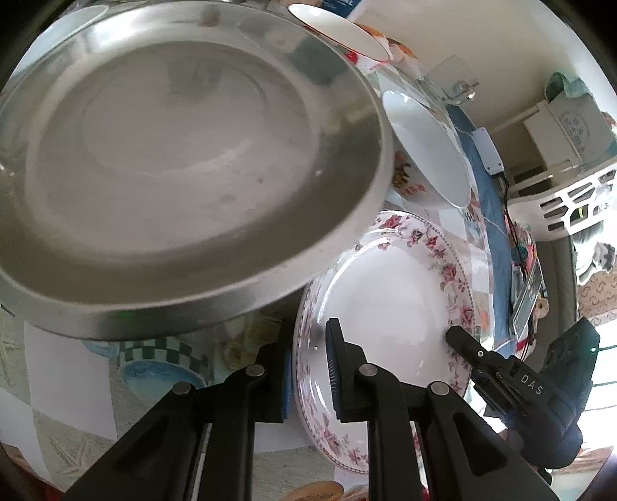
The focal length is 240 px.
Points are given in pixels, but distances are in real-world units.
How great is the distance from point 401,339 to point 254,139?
0.17 meters

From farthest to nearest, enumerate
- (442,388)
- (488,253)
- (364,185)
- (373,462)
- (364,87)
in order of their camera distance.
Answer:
(488,253), (364,87), (364,185), (442,388), (373,462)

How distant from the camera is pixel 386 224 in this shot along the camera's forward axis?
5.91 inches

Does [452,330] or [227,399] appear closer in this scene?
[227,399]

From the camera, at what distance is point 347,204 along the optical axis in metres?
0.09

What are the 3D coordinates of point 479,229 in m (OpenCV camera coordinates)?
(0.258, -0.054, 0.284)

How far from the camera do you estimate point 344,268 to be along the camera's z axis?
0.14 m

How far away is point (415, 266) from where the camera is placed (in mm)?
176

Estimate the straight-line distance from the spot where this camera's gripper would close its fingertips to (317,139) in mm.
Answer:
112

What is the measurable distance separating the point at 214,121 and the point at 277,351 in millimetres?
136

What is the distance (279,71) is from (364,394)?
0.21 m

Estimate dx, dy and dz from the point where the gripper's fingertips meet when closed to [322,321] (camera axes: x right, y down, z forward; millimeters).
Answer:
(9, -3, 1)

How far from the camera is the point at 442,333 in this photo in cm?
18.5

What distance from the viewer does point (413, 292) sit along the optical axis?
0.567 ft

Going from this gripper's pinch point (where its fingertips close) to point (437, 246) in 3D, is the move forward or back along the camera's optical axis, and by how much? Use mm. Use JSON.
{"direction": "forward", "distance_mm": 41}

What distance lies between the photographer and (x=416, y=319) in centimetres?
17.2

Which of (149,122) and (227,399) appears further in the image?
(149,122)

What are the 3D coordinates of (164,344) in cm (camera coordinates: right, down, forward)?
(-6.9, 3.9, 9.5)

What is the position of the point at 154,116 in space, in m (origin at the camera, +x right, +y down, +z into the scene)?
(-0.095, -0.092, 0.102)

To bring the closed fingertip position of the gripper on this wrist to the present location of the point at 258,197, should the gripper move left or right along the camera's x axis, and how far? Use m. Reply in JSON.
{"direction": "left", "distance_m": 0.024}

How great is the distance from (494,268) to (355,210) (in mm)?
353

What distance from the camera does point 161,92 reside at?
106 millimetres

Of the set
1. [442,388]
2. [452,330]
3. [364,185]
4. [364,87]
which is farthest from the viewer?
[452,330]

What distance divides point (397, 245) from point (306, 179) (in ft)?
0.28

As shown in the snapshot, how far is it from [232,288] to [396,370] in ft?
0.48

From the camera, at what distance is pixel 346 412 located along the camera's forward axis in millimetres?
65

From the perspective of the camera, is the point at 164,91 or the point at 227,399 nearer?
the point at 227,399
